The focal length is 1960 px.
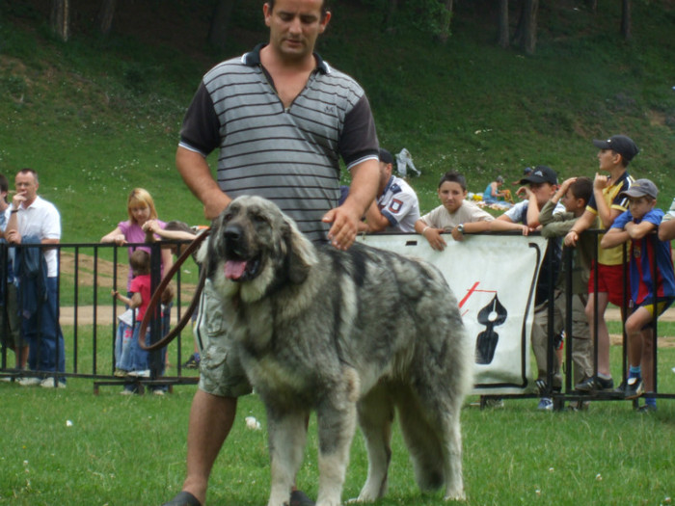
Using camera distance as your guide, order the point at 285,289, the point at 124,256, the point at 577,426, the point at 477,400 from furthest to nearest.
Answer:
the point at 124,256, the point at 477,400, the point at 577,426, the point at 285,289

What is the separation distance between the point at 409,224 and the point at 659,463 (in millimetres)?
6957

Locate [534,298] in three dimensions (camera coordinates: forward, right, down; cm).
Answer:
(1680, 169, 39)

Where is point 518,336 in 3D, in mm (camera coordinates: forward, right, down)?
(16594, 1529, 710)

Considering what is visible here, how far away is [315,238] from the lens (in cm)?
956

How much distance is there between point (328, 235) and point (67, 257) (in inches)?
1289

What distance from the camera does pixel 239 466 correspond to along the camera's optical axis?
11.8 metres

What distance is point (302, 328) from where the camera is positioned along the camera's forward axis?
874 centimetres

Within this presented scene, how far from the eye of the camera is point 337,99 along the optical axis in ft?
31.0

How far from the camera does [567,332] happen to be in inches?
648

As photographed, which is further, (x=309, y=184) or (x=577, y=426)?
(x=577, y=426)

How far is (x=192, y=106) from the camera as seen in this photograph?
31.6 feet

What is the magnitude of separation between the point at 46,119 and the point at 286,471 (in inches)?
2183

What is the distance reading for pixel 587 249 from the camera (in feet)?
55.1

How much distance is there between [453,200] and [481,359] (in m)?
1.94

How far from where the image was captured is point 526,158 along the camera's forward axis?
76125 mm

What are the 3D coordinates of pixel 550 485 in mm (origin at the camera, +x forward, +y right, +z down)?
(10492, 1137, 1243)

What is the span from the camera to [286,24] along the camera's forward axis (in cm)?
922

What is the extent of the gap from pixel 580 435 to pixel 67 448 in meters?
3.61

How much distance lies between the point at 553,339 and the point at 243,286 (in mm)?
8819

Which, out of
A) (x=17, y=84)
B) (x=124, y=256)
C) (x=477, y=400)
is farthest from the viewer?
(x=17, y=84)

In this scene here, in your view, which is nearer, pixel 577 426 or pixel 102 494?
pixel 102 494

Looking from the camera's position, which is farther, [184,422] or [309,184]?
[184,422]
